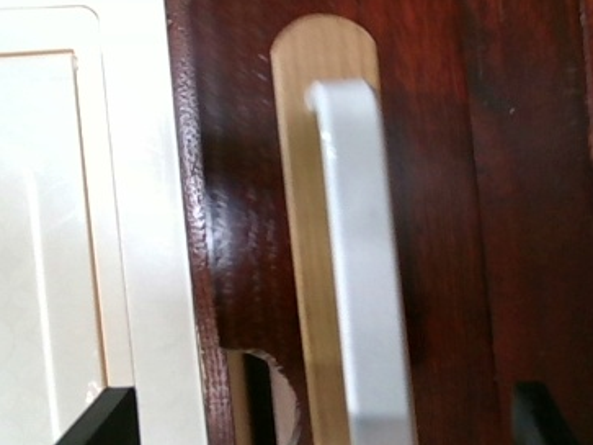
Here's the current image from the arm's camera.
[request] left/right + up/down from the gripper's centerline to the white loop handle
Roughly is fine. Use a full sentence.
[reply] The end effector points straight at the white loop handle after shifting 1 centimeter right and 2 centimeters up.
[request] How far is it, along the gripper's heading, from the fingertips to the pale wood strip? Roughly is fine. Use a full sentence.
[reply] Measured along the approach axis, the fingertips are short of the pale wood strip by 1 centimeter.
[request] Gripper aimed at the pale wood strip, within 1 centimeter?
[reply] no
